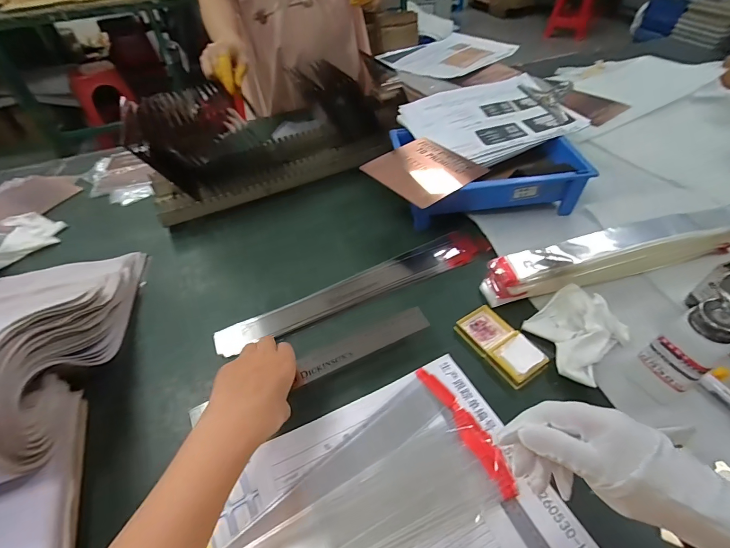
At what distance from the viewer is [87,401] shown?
0.440m

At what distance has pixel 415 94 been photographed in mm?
795

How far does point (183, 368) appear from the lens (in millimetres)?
468

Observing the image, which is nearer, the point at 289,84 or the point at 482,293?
the point at 482,293

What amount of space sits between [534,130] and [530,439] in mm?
584

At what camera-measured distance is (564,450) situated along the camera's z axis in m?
0.257

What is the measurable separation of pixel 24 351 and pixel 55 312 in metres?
0.083

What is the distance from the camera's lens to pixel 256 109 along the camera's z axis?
101.1 cm

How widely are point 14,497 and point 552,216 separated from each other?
3.010 feet

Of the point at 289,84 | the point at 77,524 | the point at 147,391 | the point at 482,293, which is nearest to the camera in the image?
the point at 77,524

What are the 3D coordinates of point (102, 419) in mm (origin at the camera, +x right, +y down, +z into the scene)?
(-304, 168, 425)

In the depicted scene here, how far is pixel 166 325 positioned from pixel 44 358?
0.513 ft

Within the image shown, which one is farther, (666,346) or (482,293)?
(482,293)

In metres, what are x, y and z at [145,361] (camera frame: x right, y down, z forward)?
(-0.285, 0.113, 0.477)

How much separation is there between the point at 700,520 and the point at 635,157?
93.8 centimetres

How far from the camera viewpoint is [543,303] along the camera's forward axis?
19.99 inches

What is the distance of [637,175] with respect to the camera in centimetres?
68.2

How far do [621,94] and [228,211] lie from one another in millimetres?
1142

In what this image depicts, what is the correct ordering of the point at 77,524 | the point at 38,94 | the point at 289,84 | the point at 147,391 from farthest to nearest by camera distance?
1. the point at 38,94
2. the point at 289,84
3. the point at 147,391
4. the point at 77,524

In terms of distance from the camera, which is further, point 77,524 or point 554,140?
point 554,140

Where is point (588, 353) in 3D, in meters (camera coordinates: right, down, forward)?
(0.266, 0.095, 0.437)

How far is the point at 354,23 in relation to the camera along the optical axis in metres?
0.903

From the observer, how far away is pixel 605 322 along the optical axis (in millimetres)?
458
